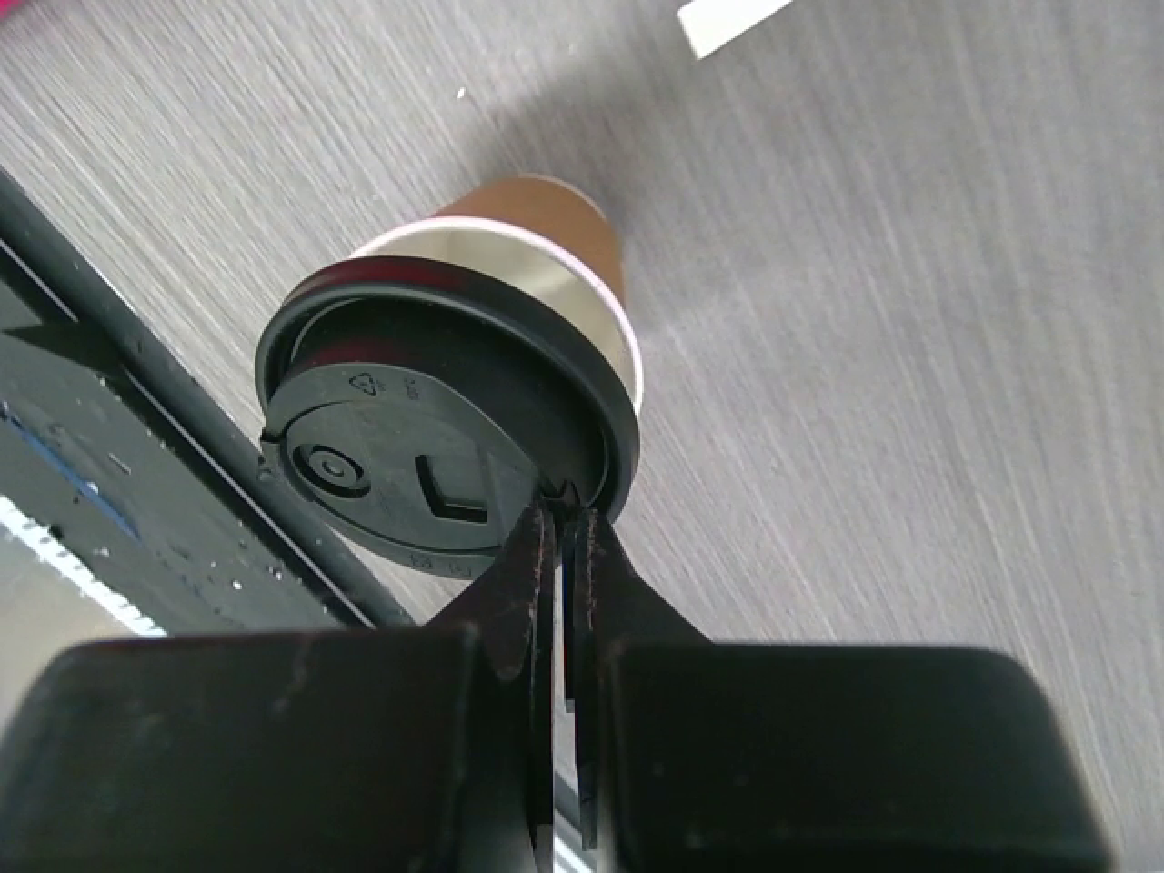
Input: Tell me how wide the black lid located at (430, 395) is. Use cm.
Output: 8.4
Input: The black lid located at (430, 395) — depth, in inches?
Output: 5.2
